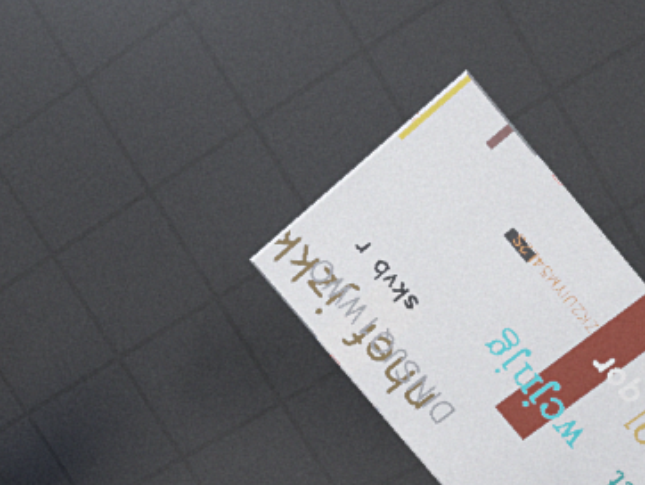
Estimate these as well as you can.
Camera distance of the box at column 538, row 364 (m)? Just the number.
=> 0.144
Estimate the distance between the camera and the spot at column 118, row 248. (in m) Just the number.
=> 0.183
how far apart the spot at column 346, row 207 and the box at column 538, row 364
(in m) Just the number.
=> 0.060
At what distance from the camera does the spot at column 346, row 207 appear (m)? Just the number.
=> 0.147
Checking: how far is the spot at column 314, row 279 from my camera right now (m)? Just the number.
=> 0.150
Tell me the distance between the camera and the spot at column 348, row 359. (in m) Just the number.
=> 0.151
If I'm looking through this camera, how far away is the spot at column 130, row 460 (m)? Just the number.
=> 0.189
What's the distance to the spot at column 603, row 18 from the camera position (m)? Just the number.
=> 0.158
